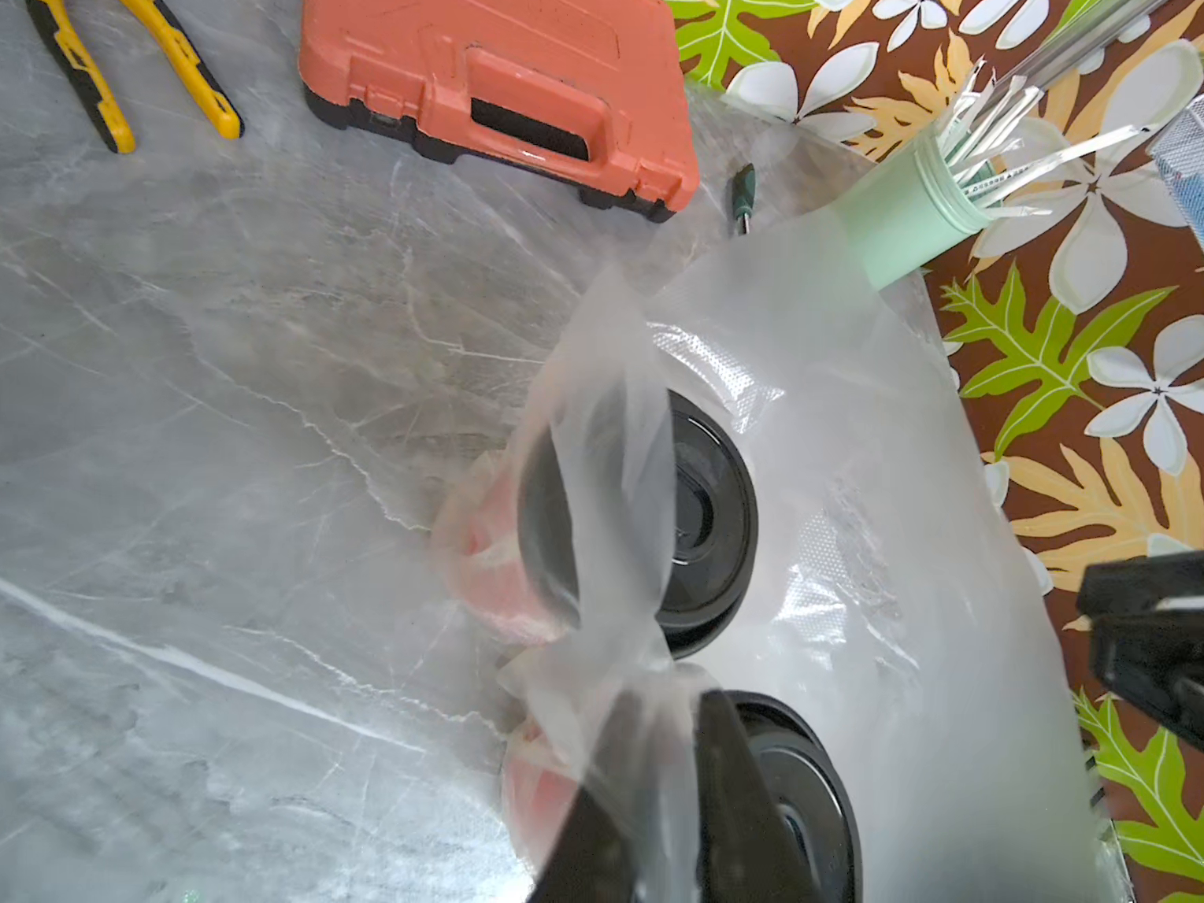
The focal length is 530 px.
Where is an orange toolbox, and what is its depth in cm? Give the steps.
Position in the image: (511, 61)
Edges: (303, 12), (685, 104)
Size in pixels = sqrt((685 - 303)^2 + (104 - 12)^2) = 393 px
Actual size ≈ 26.3 cm
Distance = focal length * actual size / size in pixels = 530 * 26.3 / 393 = 35.5 cm
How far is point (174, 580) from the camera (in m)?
0.235
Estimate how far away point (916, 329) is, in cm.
67.0
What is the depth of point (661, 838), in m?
0.067
